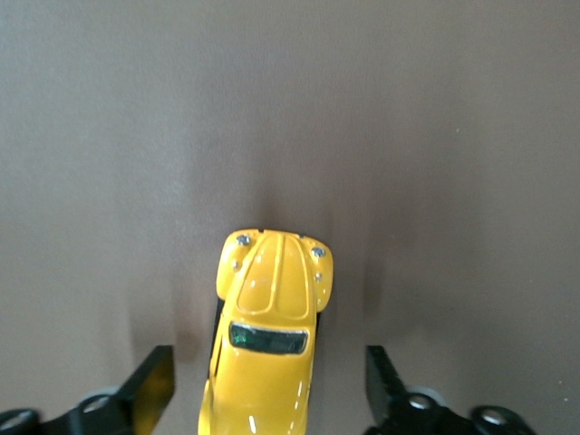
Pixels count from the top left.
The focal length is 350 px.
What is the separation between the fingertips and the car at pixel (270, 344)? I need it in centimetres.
About 3.9 centimetres.
